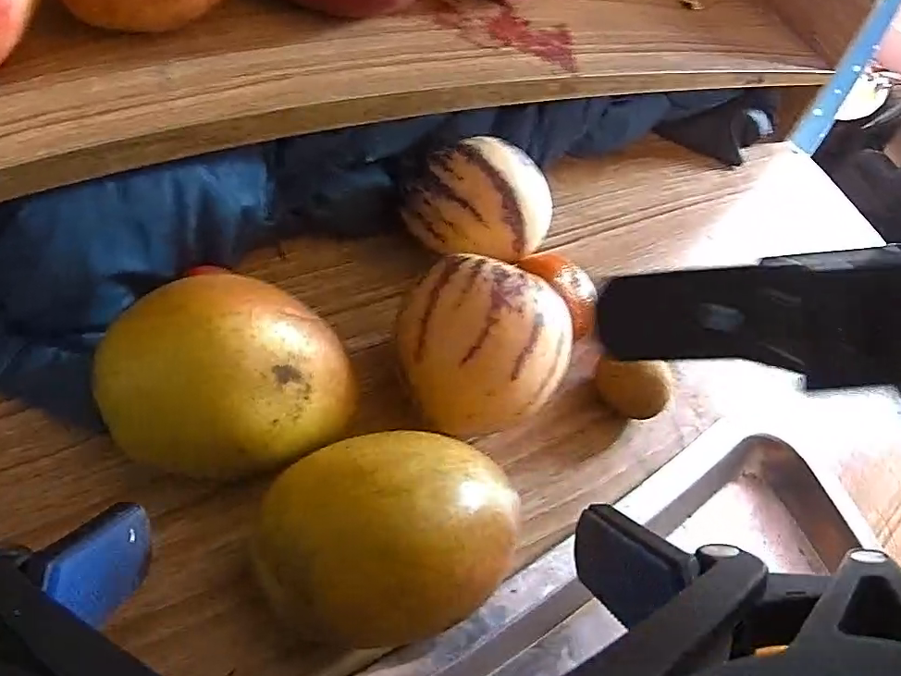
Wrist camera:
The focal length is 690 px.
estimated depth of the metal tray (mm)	223
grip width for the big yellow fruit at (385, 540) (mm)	60
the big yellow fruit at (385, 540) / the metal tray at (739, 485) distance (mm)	160
